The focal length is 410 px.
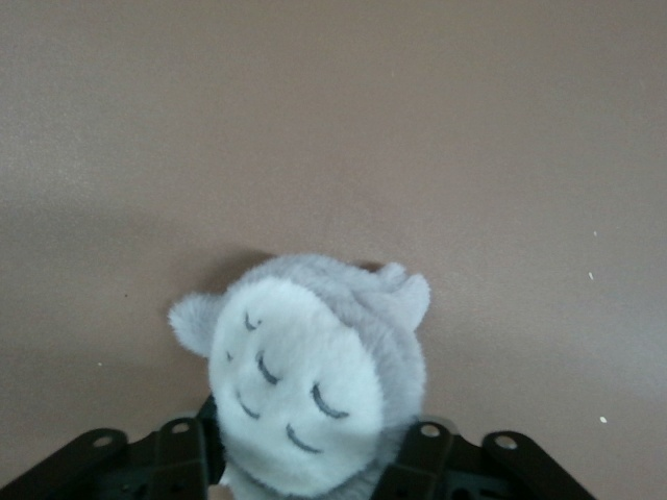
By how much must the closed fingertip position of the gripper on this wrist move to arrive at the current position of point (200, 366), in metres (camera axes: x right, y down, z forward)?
(-0.047, -0.016, 0.004)

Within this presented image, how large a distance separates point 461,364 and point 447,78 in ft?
0.471

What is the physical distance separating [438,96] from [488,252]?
0.083 metres

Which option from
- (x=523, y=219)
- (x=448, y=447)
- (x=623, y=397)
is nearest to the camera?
(x=448, y=447)

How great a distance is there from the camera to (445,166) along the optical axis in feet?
0.658

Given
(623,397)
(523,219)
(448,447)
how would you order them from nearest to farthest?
(448,447) < (523,219) < (623,397)

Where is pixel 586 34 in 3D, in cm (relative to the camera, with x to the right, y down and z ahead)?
(14.1, -12.4, 22.6)

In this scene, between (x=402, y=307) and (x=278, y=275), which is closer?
(x=278, y=275)

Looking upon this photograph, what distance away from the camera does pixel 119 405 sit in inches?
6.28

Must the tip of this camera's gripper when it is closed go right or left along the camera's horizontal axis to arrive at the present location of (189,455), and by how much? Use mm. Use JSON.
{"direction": "left", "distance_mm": 28}

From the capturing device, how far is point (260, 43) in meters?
0.174

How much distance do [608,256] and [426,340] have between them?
12.5cm

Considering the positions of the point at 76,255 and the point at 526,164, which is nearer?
the point at 76,255

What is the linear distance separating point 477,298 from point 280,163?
119mm

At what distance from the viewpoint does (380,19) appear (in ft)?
0.622

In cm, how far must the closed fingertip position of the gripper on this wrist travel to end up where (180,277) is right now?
7.5

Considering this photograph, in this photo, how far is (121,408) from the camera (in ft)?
0.524

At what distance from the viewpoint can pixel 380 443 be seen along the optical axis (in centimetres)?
10.8

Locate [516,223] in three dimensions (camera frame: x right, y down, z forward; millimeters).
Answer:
(95, -16, 213)

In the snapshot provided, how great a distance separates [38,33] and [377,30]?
0.455 feet

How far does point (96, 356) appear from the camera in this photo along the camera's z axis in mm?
157

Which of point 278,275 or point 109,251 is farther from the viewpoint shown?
point 109,251

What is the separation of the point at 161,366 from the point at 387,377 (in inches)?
4.04

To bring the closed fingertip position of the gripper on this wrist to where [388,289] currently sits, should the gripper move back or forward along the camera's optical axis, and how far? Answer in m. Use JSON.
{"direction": "forward", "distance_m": 0.019}

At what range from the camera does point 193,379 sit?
168 millimetres

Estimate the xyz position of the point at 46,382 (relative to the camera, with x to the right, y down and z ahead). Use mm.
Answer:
(-110, 49, 152)

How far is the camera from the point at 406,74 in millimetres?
194
